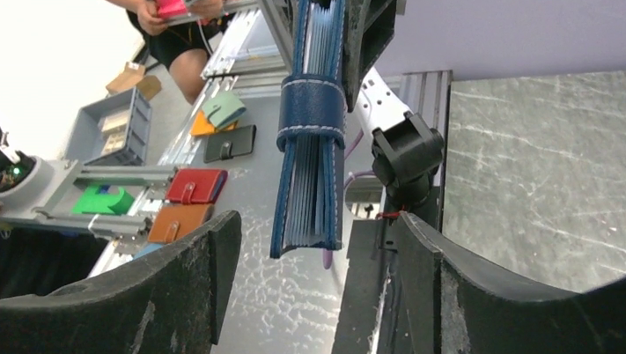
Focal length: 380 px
How far does the camera sit from the surface at (346, 21), in inches? Tell me briefly. That's 6.4in.
Say which is nearer to the lens: the surface at (313, 134) or the surface at (596, 80). Tell me briefly. The surface at (313, 134), by the look of it.
Assess if the surface at (251, 60) is at a larger distance from the camera than the surface at (223, 170). Yes or no? yes
I want to know how far the surface at (485, 330) is from the camera. Answer in inches. Tell me briefly. 2.5in or so.
